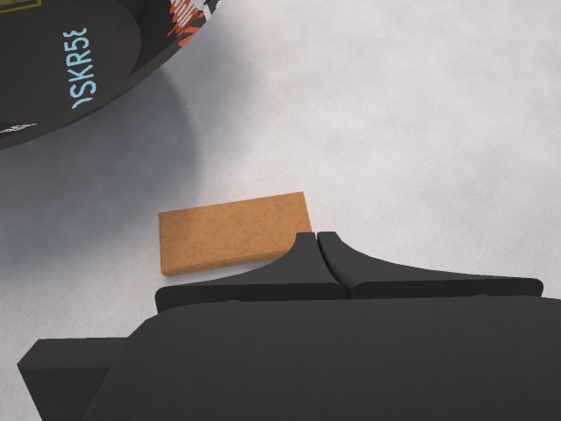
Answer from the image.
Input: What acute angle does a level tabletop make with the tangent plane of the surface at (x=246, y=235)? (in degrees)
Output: 0°.
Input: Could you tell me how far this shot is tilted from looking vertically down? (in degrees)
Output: 23°.
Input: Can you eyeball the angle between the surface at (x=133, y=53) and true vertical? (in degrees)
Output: 89°.
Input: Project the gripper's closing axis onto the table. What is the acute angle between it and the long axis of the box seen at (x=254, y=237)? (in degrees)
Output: 9°.
